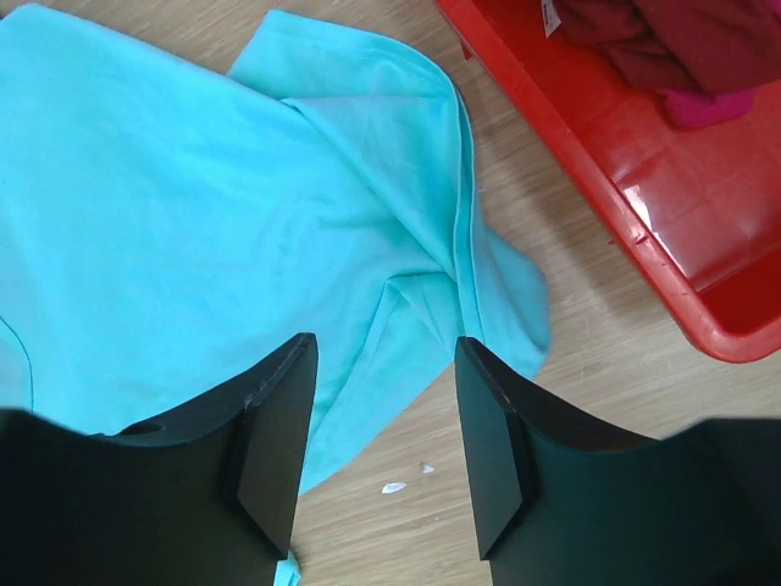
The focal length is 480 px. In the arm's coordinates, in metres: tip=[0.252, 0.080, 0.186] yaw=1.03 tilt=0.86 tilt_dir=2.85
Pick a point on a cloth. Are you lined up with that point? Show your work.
Cloth: pixel (197, 216)
Where the gripper would land if lowered vertically: (457, 308)
Error right in the picture ~ -0.198 m
Error up in the picture ~ 0.063 m
Picture right, in the arm's axes = (cos(yaw), sin(yaw)) = (cos(1.03), sin(1.03)) = (0.515, 0.857)
Picture up, in the arm's axes = (-sin(yaw), cos(yaw)) = (-0.857, 0.515)
Move = error right * picture right + error up * picture up = -0.198 * (0.515, 0.857) + 0.063 * (-0.857, 0.515) = (-0.156, -0.137) m
New position = tip + move = (0.252, 0.080) + (-0.156, -0.137) = (0.096, -0.057) m
Distance to move = sqrt((-0.156)**2 + (-0.137)**2) = 0.208 m
Lined up (within 0.02 m)? 0.208 >= 0.02, so no
